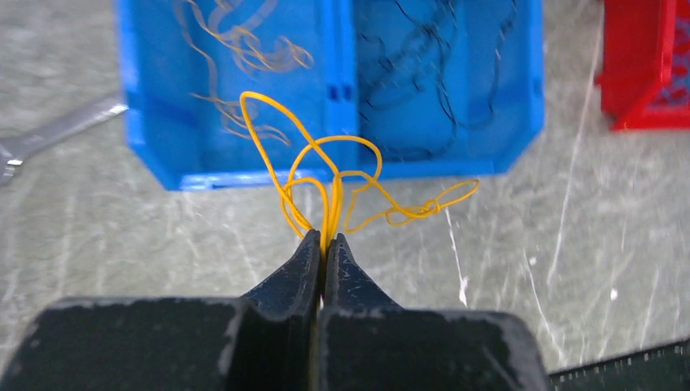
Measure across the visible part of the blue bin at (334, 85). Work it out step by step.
True size ≈ 30.0 cm
Edges: (126, 95), (542, 95)
Apparent size = 542 - 126 = 416 px
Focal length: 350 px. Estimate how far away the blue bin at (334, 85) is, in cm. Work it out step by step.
Distance from the camera = focal length * true size / apparent size = 350 * 30.0 / 416 = 25.2 cm
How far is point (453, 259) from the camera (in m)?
0.381
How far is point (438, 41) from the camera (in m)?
0.356
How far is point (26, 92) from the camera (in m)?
0.340
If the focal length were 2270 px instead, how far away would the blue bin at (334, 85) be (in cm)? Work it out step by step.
Distance from the camera = focal length * true size / apparent size = 2270 * 30.0 / 416 = 163.7 cm
